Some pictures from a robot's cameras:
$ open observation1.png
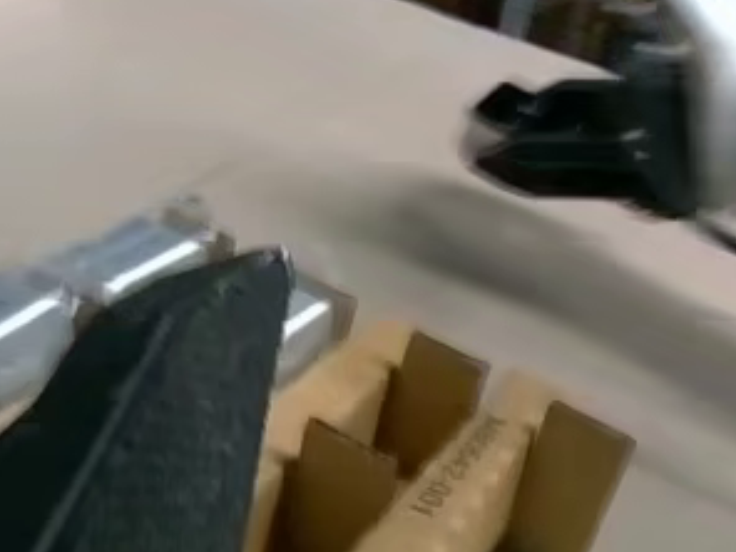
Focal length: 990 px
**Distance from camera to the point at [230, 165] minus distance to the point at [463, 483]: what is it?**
19.9 centimeters

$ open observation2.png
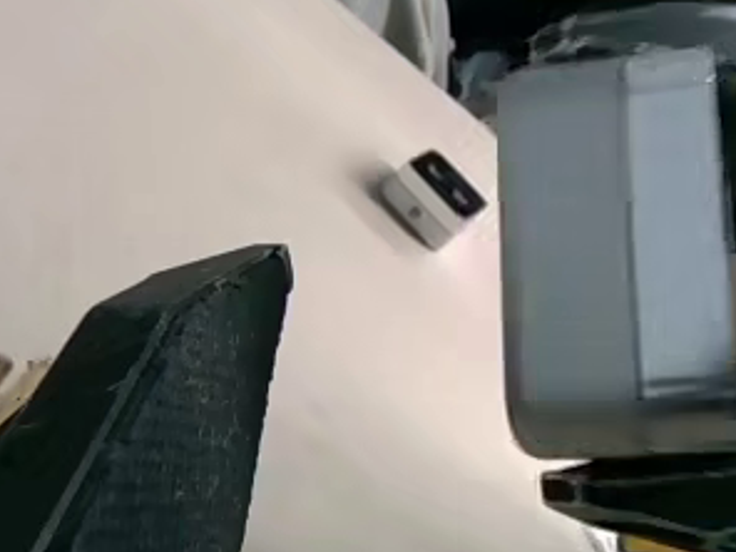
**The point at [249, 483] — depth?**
9.5 centimeters

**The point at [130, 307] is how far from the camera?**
8.3 centimeters

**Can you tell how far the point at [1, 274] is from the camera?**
28.6 centimeters

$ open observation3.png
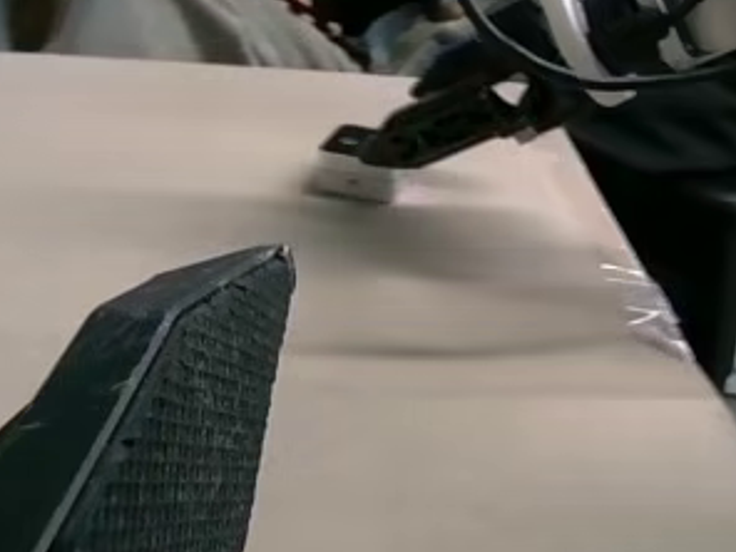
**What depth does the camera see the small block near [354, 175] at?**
47.7 centimeters

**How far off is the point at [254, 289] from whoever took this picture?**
9.7 centimeters

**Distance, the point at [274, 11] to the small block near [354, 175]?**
40.1 centimeters

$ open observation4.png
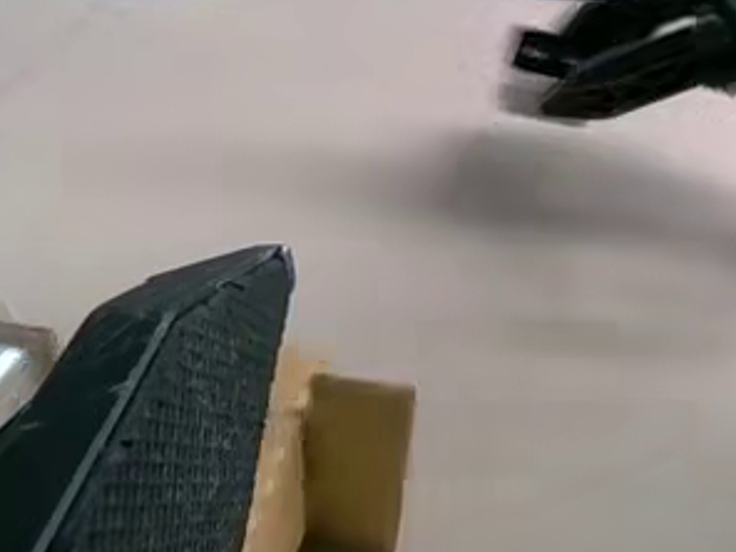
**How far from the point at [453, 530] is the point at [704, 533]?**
6.8 centimeters

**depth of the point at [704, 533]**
25.8 centimeters

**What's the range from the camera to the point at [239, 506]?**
9.1 centimeters

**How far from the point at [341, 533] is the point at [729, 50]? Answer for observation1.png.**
20.7 centimeters

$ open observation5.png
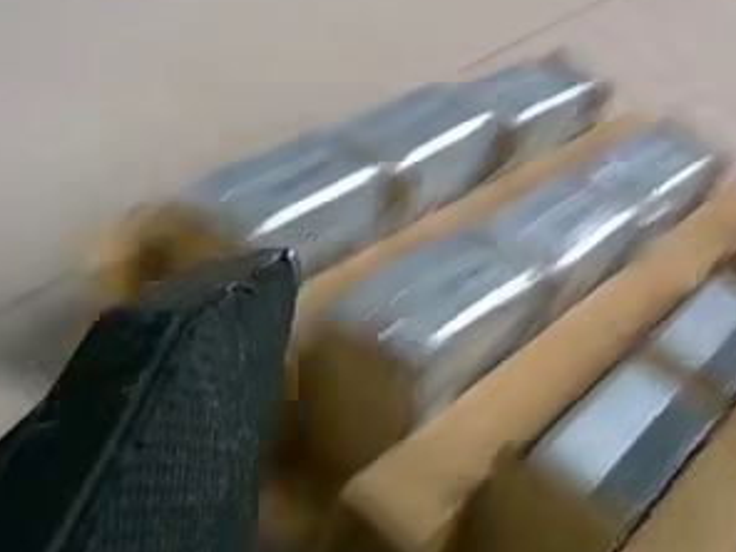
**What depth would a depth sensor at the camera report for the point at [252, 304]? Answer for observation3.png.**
9.6 centimeters

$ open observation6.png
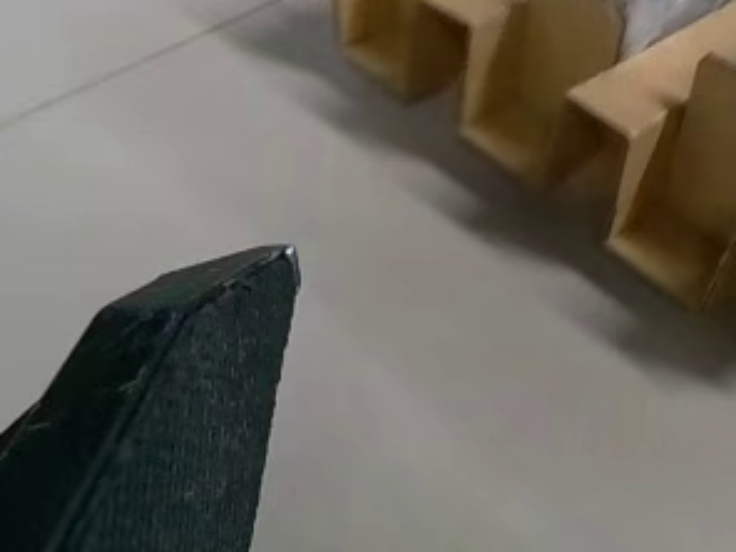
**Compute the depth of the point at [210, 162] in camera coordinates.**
21.4 centimeters

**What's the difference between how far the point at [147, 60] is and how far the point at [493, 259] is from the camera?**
3.6 centimeters

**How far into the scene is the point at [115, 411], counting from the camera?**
7.1 centimeters

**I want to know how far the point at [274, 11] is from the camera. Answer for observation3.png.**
83.2 centimeters

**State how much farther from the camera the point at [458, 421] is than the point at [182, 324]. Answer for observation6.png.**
9.3 centimeters

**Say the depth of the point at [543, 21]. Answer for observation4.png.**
63.9 centimeters

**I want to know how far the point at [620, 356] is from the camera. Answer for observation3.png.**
37.7 centimeters

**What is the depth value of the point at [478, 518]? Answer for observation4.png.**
26.2 centimeters

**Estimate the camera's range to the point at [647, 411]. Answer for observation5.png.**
19.0 centimeters

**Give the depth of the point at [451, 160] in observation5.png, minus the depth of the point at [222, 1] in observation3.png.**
-55.6 centimeters

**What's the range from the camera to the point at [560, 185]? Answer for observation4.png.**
41.1 centimeters

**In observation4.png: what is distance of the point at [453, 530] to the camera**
25.9 centimeters

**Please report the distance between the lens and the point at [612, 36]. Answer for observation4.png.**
41.3 centimeters

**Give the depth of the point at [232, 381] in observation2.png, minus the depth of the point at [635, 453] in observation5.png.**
-9.2 centimeters

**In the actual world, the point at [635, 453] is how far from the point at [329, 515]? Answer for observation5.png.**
6.1 centimeters

